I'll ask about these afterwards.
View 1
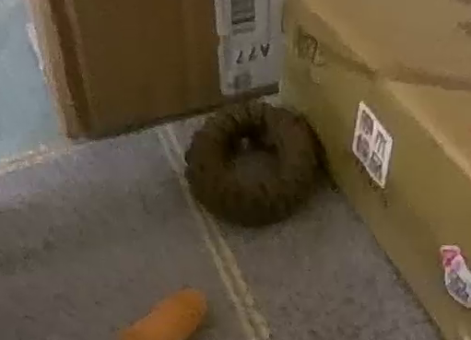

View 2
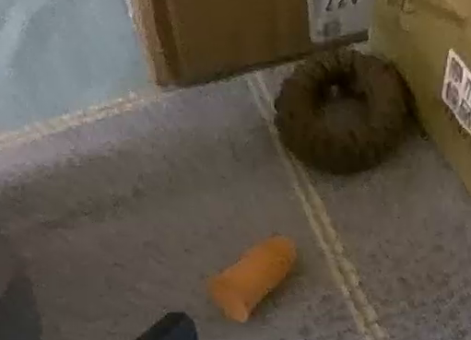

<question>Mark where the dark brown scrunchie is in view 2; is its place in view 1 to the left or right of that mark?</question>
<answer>Left</answer>
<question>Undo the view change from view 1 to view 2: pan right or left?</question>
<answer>Right</answer>
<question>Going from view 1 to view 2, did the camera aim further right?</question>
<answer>No</answer>
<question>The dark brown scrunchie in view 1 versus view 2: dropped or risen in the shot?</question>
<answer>Dropped</answer>
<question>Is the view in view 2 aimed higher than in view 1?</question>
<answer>No</answer>
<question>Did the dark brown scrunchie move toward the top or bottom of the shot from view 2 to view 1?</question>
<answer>Bottom</answer>
